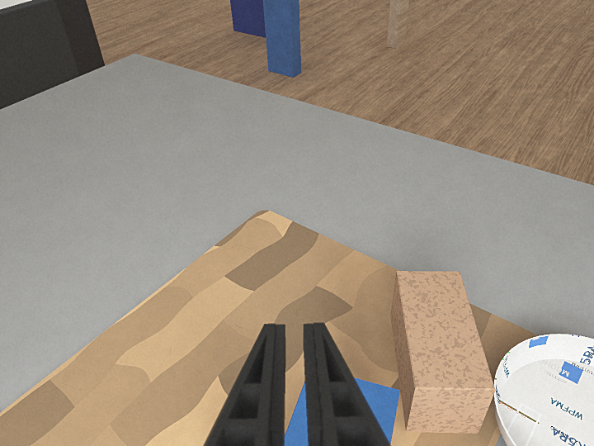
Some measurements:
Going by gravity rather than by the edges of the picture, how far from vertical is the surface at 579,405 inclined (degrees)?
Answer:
90°.
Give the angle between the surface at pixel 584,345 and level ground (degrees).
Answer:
78°.
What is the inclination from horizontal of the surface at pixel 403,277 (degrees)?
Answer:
0°.
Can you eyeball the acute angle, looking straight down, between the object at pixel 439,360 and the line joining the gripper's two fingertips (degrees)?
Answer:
87°.
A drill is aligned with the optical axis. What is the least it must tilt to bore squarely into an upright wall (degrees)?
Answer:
40°.
